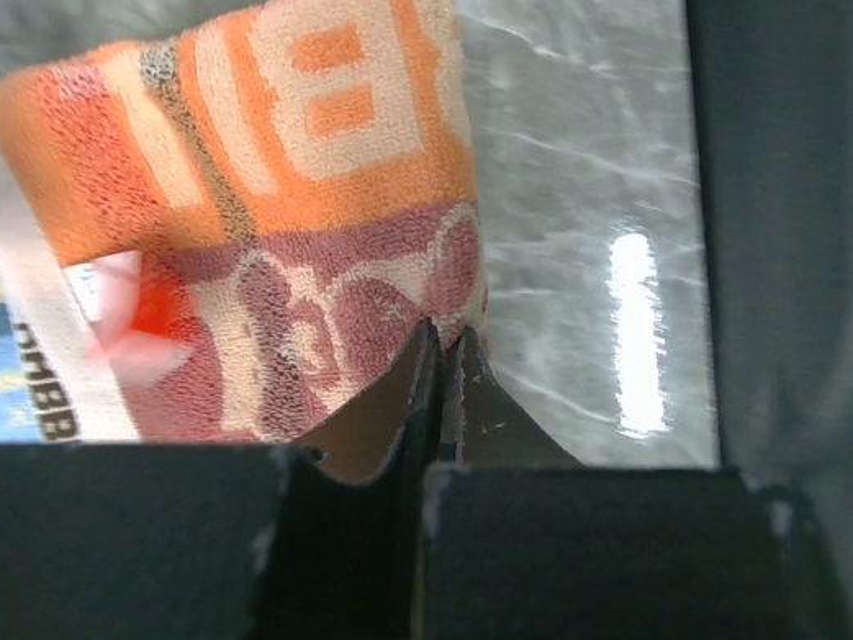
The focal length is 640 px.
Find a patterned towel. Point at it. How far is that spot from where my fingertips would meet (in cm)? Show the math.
Where the fingertips would meet: pixel (450, 340), depth ≈ 14.9 cm
Patterned towel: pixel (275, 149), depth ≈ 15.5 cm
Ahead = object depth - fingertip depth = 15.5 - 14.9 = 0.6 cm
Right of the fingertips ≈ -4.2 cm
Down from the fingertips ≈ -4.5 cm
Total distance = sqrt(ahead^2 + right^2 + down^2) = sqrt(0.6^2 + (-4.2)^2 + (-4.5)^2) = 6.2 cm
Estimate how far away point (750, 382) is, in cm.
18.7
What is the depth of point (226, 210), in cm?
16.1
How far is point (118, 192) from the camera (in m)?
0.16
